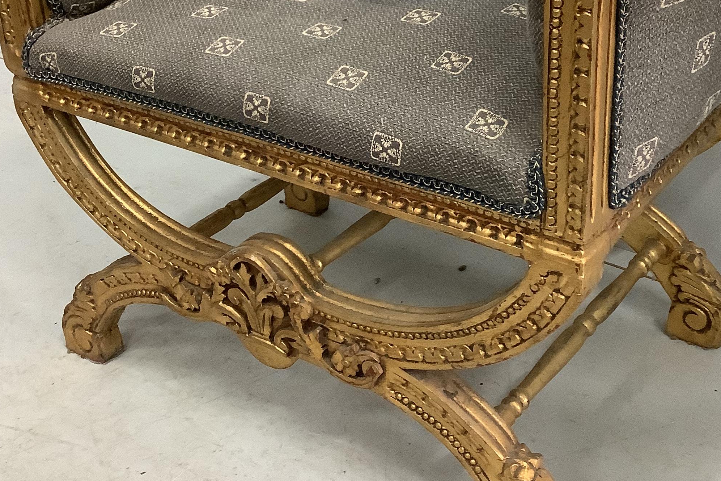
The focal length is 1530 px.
What's the depth of the upholstered seat cushion in this frame, in meters? Roughly is fine. -> 1.4
Based on this photo, what's the distance between the curved x-shaped leg seen at (329,333) and the upholstered seat cushion seen at (333,56), in meters? Roughly is fine. -> 0.3
If you measured from the camera, would the spot at pixel (600,355) or the spot at pixel (430,409) be closer? -> spot at pixel (430,409)
Camera distance of the curved x-shaped leg seen at (329,333), in meters? Roughly is fine. -> 1.5
